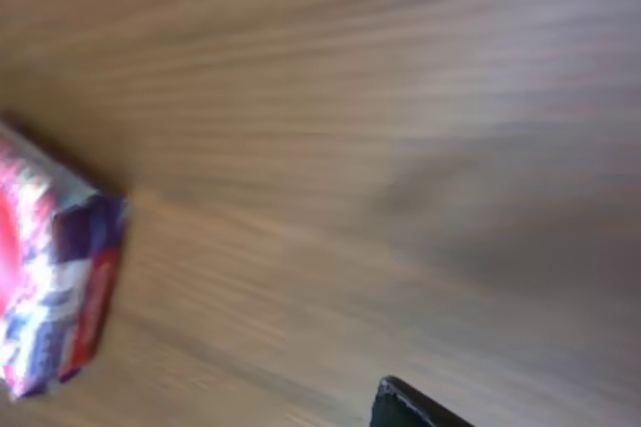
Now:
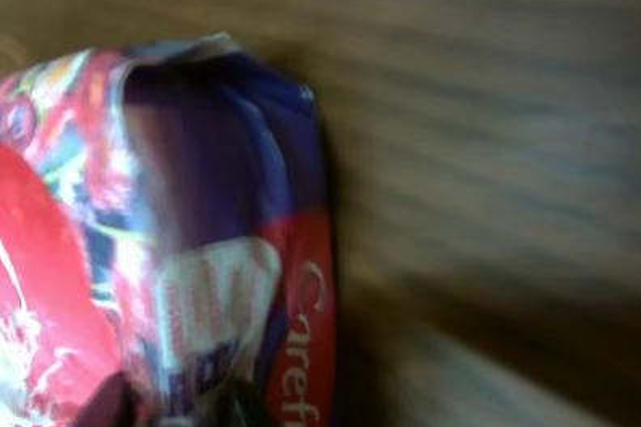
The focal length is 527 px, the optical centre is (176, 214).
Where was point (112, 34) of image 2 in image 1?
[79, 139]
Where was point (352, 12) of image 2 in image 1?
[173, 103]
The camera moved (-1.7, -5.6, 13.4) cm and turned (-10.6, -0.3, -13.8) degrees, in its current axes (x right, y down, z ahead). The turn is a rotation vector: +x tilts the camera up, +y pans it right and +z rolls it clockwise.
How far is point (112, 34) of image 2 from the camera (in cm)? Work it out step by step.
Same point in image 1: (79, 139)
Lens distortion: small
Corrected for the turn = (79, 139) rotated by (10.6, 0.3, 13.8) degrees = (111, 15)
Shift in y = 15 − 34 = -19 px
Pixels from centre = 15 − 214 = -199 px
Depth = (focal length × move down − pixels from centre × move ahead) ÷ shift = (527 × (-5.6) − (-199) × 13.4) ÷ (-19) = (-2951.2 − (-2666.6)) ÷ (-19) = -284.6 ÷ (-19) = 15.0 cm
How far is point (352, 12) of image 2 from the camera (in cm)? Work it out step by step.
Same point in image 1: (173, 103)
Lens distortion: small
Corrected for the turn = (173, 103) rotated by (10.6, 0.3, 13.8) degrees = (216, 0)
Shift in x = 216 − 352 = -136 px
Pixels from centre = 216 − 176 = 40 px
Depth = (focal length × move right − pixels from centre × move ahead) ÷ shift = (527 × (-1.7) − 40 × 13.4) ÷ (-136) = (-895.9 − 536) ÷ (-136) = -1431.9 ÷ (-136) = 10.5 cm
